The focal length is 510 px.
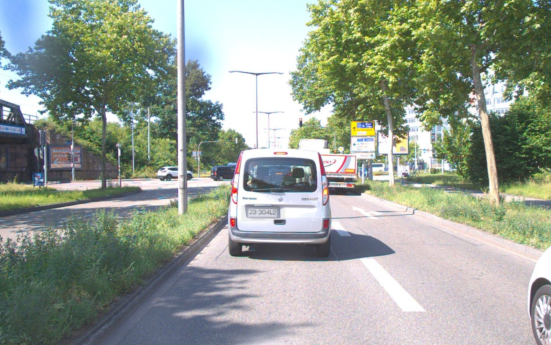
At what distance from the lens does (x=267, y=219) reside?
8.04m

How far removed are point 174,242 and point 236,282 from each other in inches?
54.4

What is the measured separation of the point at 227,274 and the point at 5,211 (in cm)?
1396

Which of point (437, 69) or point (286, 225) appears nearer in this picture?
point (286, 225)

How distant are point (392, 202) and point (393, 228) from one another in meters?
8.02

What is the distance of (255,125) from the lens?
165 feet

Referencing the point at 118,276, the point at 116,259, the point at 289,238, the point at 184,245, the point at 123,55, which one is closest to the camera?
the point at 118,276

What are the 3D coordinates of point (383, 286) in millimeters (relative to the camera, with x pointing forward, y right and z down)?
(6689, 1404, 1418)

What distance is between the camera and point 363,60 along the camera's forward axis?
93.1ft

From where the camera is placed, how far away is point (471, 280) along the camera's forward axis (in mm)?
7099

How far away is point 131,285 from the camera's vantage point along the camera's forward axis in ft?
18.7

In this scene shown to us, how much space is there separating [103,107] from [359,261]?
2828cm

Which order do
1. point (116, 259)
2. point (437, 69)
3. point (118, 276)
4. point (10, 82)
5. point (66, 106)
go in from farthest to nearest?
point (66, 106), point (10, 82), point (437, 69), point (116, 259), point (118, 276)

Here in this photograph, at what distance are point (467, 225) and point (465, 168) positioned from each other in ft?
98.8

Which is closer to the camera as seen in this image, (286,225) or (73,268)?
(73,268)

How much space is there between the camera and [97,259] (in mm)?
5712

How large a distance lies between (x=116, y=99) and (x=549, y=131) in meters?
28.8

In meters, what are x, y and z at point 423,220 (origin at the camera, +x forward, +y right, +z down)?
(15.34, 4.44, 1.38)

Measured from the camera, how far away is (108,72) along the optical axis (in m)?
28.9

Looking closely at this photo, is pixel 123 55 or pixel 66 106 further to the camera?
pixel 66 106

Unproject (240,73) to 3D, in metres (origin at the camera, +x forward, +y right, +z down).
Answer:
(50.01, -3.37, -9.20)

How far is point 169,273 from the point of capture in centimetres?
713

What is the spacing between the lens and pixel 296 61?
4553cm
